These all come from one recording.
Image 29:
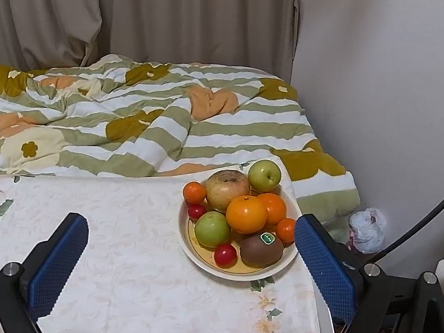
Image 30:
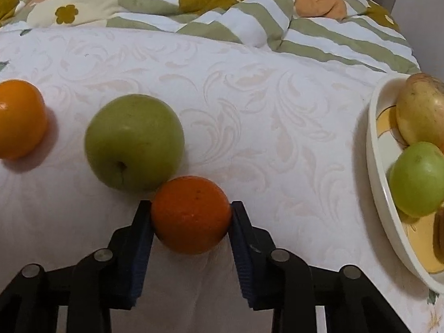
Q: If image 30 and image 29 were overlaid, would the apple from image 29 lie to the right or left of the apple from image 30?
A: right
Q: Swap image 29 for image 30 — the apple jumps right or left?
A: left
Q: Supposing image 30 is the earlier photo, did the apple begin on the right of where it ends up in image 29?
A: no
